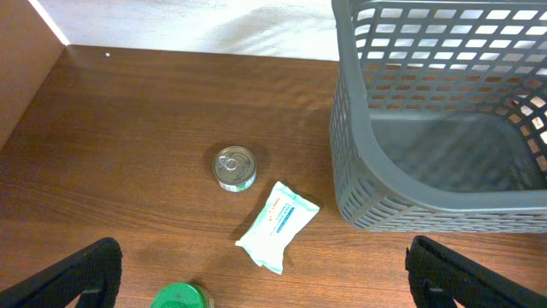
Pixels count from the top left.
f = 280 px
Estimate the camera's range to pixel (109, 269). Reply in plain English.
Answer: The camera is separated from pixel (109, 269) by 2.9 in.
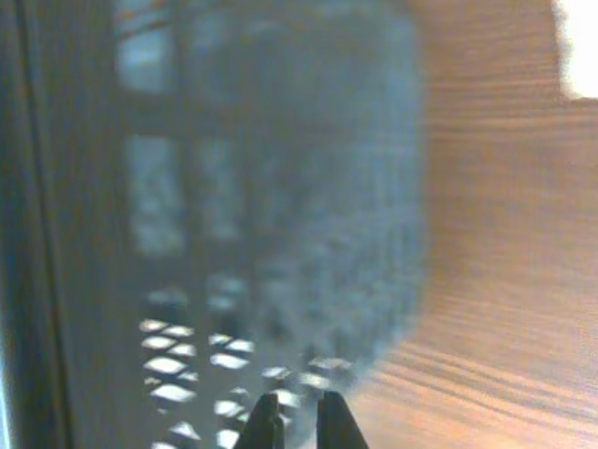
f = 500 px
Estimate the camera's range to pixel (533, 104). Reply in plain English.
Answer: The camera is separated from pixel (533, 104) by 10.9 in.
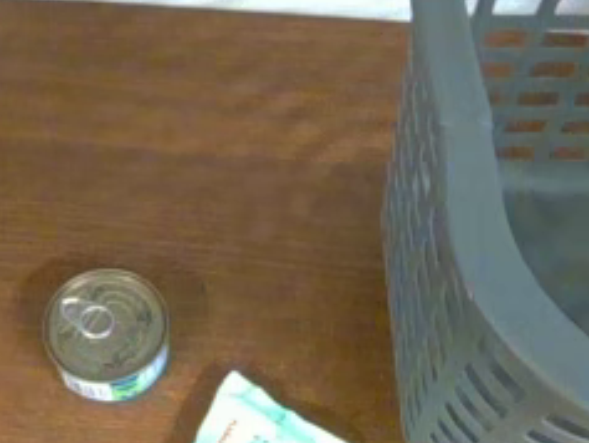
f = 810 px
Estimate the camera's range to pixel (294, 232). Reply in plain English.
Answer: The camera is separated from pixel (294, 232) by 22.0 in.
